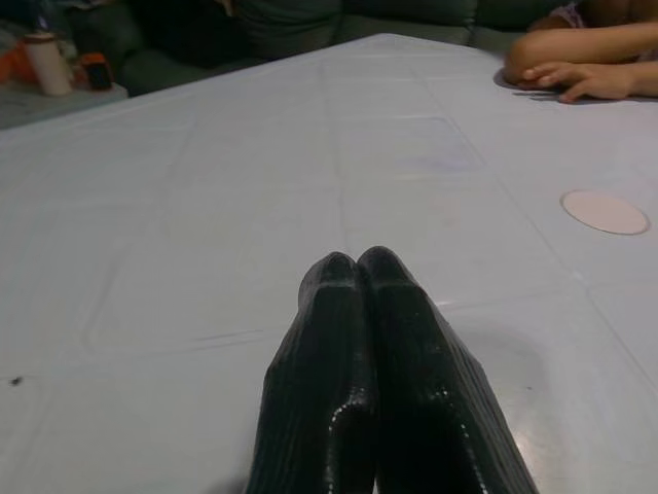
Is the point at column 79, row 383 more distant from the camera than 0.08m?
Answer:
Yes
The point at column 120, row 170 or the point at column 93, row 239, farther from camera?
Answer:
The point at column 120, row 170
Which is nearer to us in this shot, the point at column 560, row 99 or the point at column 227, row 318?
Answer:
The point at column 227, row 318
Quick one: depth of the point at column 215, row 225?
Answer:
0.233m
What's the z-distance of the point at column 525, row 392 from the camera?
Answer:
0.156m
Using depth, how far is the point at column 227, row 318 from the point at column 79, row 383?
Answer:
0.058m
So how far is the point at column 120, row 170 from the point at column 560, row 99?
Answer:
0.425m
